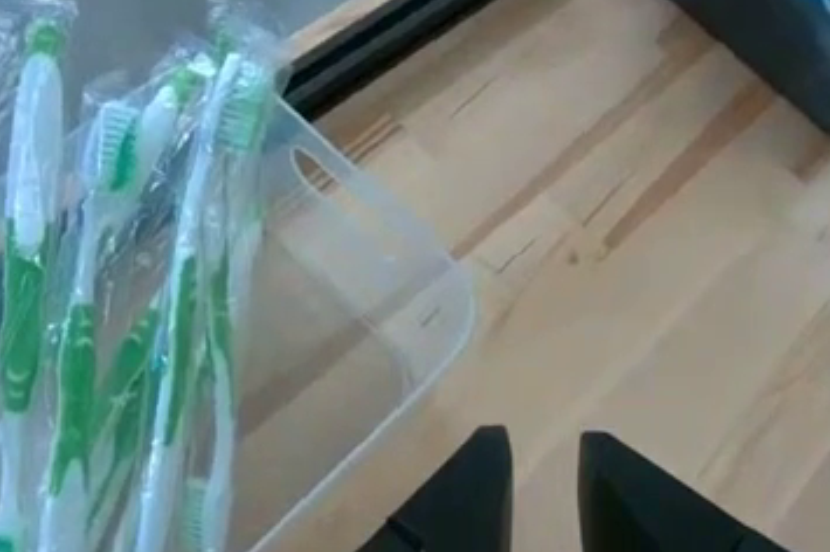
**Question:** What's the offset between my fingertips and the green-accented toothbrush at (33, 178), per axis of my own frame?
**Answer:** Left: 5.8 inches, up: 1.0 inches, forward: 5.4 inches

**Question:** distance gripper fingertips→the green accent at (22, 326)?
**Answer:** 7.9 inches

